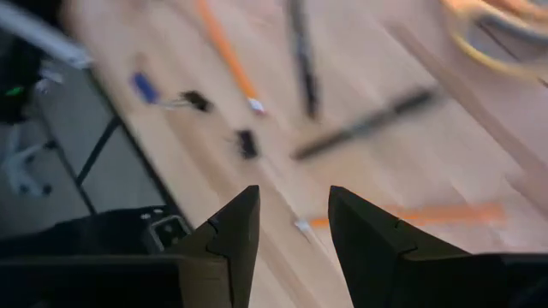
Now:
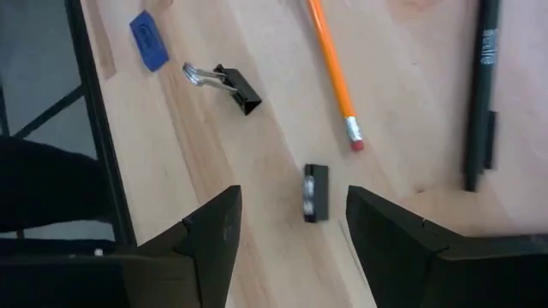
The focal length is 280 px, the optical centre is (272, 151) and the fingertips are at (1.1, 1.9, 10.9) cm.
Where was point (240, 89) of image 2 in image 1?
[199, 102]
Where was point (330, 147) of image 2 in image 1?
[249, 118]
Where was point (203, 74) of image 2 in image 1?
[180, 101]
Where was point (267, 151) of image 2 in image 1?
[222, 132]
